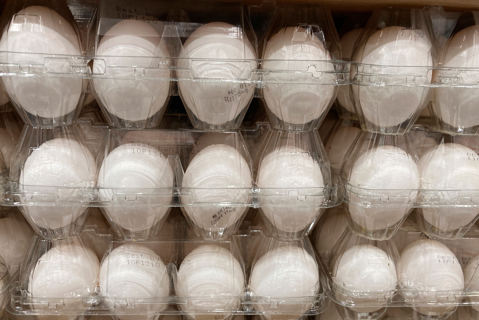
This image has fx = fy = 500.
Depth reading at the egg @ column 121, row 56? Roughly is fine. about 279 mm
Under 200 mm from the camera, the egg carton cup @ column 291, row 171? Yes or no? no
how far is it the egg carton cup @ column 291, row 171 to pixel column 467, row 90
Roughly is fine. about 116 mm
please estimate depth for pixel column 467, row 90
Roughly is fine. about 302 mm
